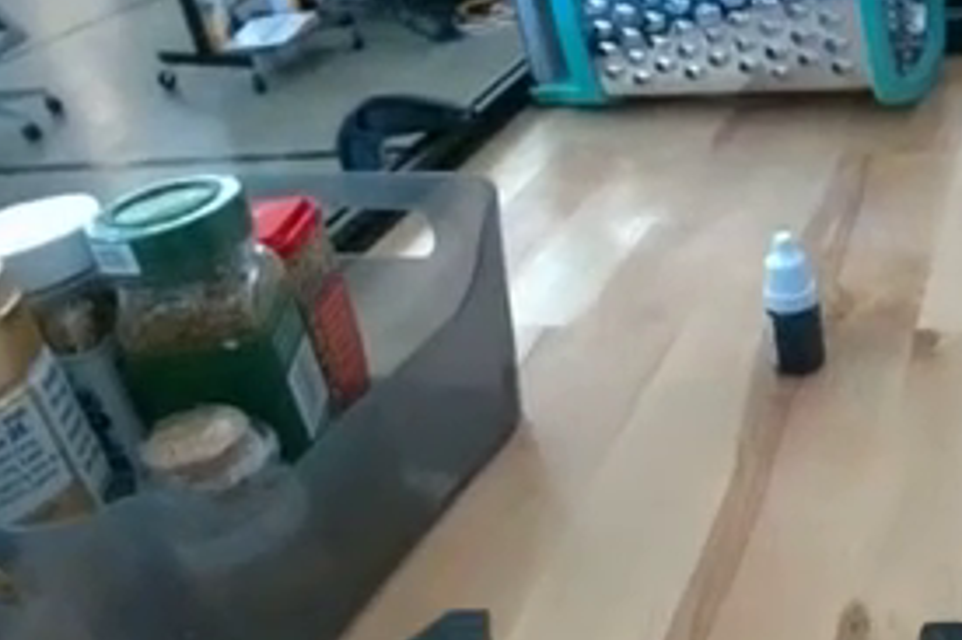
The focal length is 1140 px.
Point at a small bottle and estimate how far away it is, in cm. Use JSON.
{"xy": [792, 292], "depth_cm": 38.4}
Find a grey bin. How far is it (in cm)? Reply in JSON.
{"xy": [162, 610], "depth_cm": 26.7}
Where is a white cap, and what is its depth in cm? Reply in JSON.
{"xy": [22, 232], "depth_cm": 31.8}
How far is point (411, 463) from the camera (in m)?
0.344
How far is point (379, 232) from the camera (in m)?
0.407
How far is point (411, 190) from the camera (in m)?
0.393
